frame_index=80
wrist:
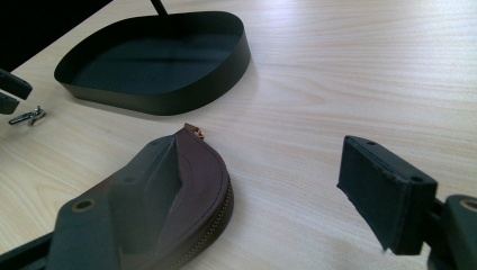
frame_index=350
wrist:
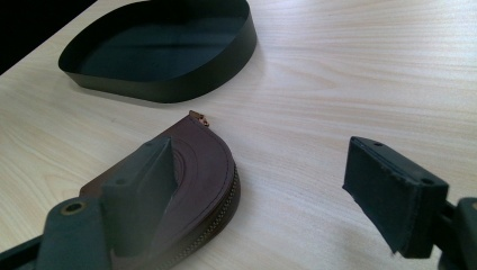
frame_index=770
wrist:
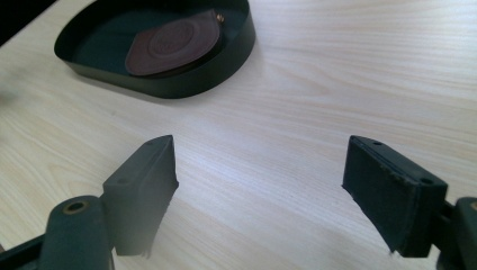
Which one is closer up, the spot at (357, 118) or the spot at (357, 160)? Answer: The spot at (357, 160).
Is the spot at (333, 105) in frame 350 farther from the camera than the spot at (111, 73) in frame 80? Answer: No.
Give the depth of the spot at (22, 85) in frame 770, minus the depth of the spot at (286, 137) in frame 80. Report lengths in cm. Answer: 16.9 cm.
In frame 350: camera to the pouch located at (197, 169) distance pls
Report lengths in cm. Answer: Approximately 15.6 cm.
